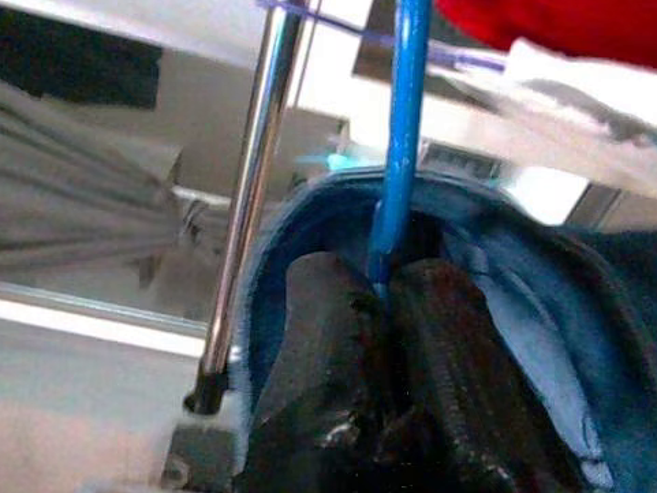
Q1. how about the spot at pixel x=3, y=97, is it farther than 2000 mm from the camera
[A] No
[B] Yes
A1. A

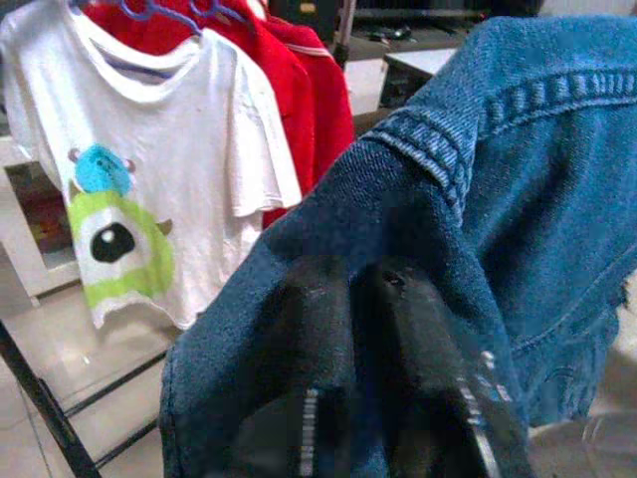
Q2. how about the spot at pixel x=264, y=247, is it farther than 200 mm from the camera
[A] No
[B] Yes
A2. A

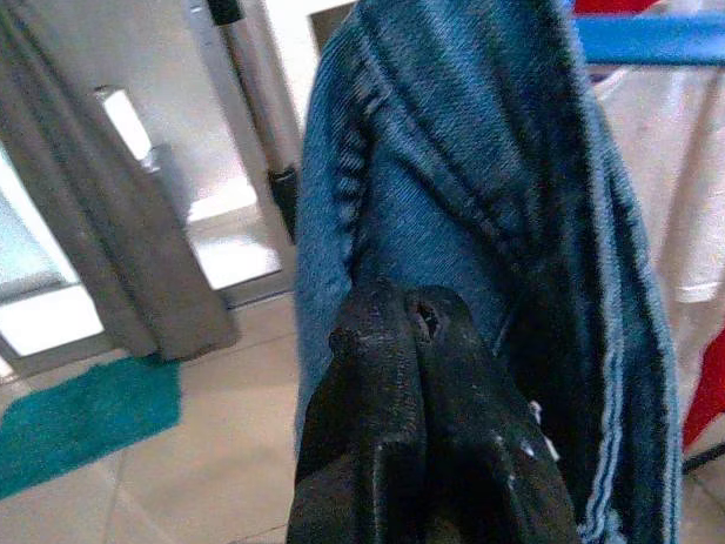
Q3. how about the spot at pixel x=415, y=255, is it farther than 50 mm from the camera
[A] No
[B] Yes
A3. B

